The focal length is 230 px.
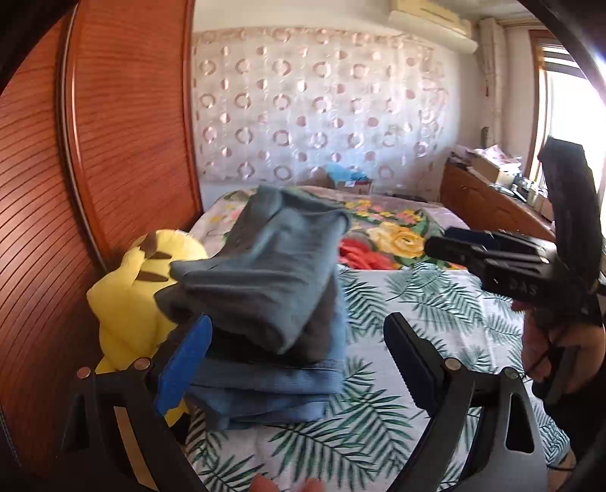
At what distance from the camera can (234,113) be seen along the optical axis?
1.671 meters

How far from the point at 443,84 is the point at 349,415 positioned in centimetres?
242.8

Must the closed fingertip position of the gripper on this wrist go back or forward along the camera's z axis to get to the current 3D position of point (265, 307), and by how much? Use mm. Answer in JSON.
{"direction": "forward", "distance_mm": 30}

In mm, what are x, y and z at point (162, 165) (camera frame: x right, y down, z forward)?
(-528, -352, 767)

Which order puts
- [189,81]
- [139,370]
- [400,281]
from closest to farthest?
1. [139,370]
2. [400,281]
3. [189,81]

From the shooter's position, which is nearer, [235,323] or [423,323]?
[235,323]

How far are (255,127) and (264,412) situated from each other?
201.2 cm

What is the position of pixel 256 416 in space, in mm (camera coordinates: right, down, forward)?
(-38, 152, 180)

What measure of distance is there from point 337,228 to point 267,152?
184.3 centimetres

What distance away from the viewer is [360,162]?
189.2 centimetres

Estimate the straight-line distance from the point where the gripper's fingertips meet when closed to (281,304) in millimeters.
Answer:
35

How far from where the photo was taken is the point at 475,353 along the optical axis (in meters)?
0.257

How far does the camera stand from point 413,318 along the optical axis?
0.323 meters

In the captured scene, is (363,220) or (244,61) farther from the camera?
(244,61)

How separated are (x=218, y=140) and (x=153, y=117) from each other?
1.291m

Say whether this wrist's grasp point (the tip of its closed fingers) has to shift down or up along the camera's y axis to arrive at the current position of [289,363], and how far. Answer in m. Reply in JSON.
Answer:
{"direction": "down", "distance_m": 0.057}

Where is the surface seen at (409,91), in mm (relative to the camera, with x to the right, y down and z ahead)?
(958, -1398, 1472)

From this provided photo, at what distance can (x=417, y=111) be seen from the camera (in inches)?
61.57

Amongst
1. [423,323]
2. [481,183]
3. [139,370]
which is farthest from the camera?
[481,183]

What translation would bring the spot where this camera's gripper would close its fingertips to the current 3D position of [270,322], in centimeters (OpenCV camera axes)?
(-1.8, 1.1, 2.5)

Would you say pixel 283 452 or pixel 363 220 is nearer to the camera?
pixel 283 452

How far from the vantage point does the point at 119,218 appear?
55.1cm

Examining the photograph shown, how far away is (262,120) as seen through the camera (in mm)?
1710

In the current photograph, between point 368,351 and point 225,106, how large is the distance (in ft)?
6.730

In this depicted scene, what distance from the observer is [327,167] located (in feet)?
6.334

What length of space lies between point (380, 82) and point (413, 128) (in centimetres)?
49.6

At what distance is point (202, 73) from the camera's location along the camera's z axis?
1437mm
